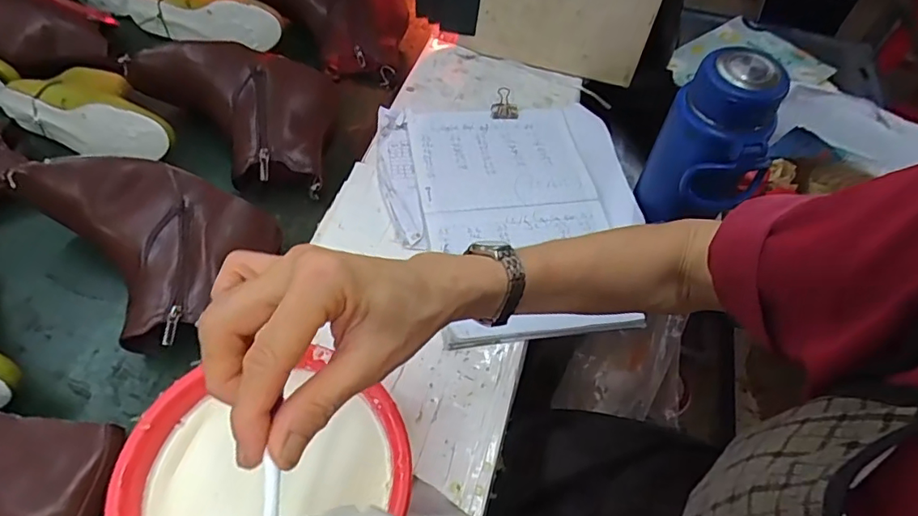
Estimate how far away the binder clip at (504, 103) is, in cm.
68.5
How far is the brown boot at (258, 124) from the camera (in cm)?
61.8
